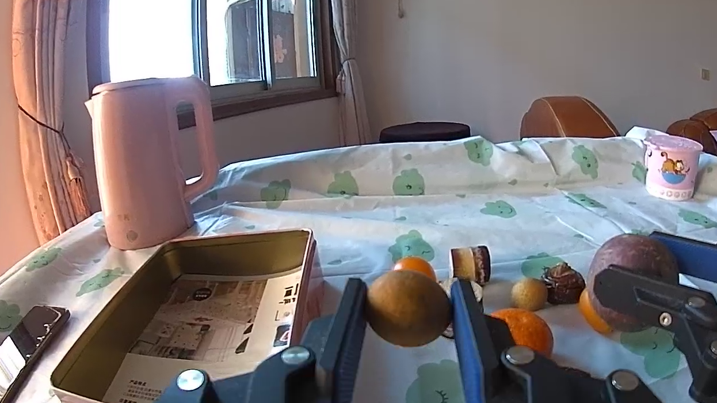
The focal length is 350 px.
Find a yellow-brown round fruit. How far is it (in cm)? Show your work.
Location: (407, 307)
Opposite edges: (387, 271), (427, 343)
Size in the image = √((427 - 387)² + (343 - 271)²) = 82 px
True size ≈ 2.6 cm
Distance from the camera = focal length × true size / size in the image = 350 × 2.6 / 82 = 11.1 cm
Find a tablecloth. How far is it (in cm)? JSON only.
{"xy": [533, 204], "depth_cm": 43.8}
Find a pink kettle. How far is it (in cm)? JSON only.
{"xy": [144, 163], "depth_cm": 34.7}
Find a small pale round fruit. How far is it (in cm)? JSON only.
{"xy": [528, 294], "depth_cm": 23.1}
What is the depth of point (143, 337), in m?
0.20
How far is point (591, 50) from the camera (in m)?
2.17
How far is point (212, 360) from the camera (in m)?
0.19
